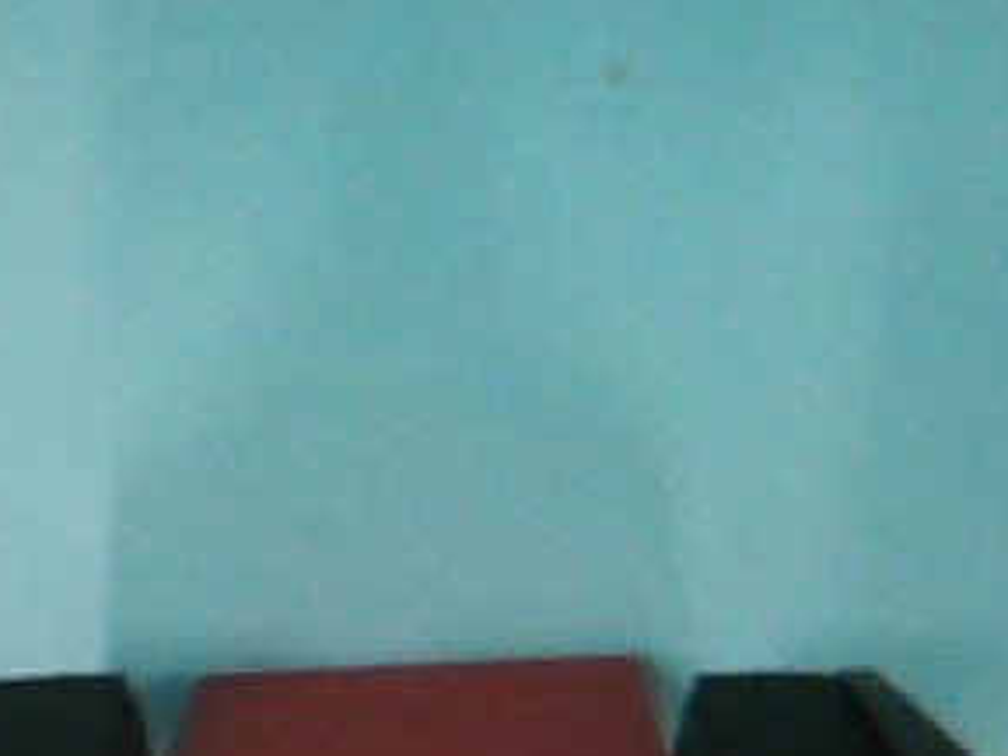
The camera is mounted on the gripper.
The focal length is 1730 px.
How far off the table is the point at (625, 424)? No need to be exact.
0 centimeters.
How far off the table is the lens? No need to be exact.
14 centimeters.
